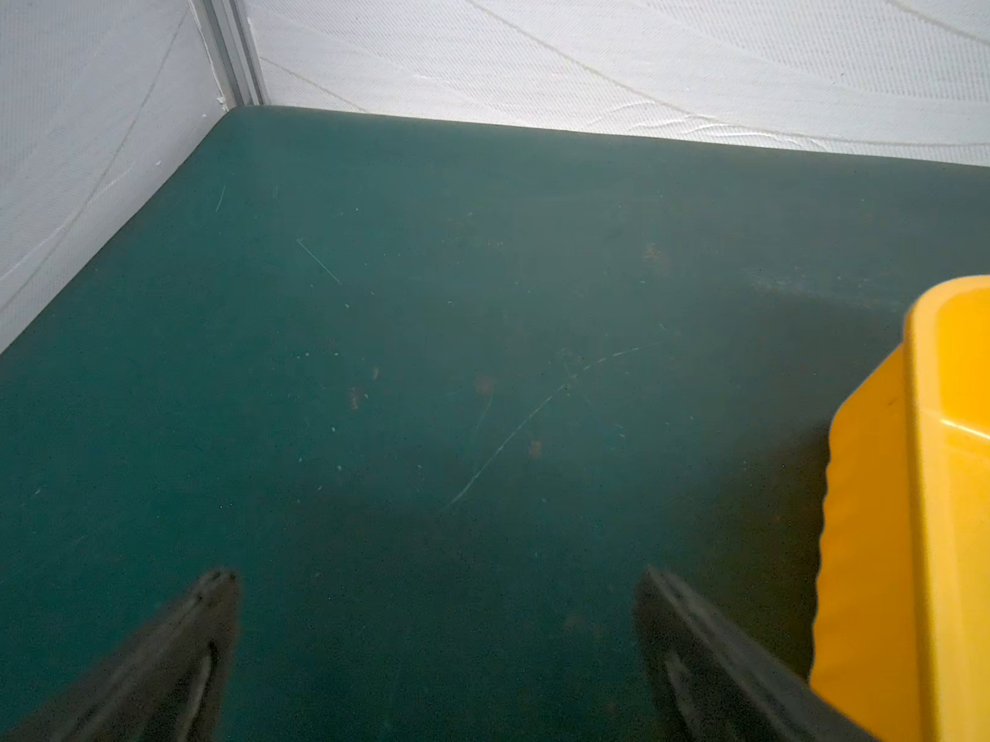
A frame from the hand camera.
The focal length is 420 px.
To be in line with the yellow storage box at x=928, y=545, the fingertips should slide 11cm right.
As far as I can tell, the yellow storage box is 10cm from the camera.
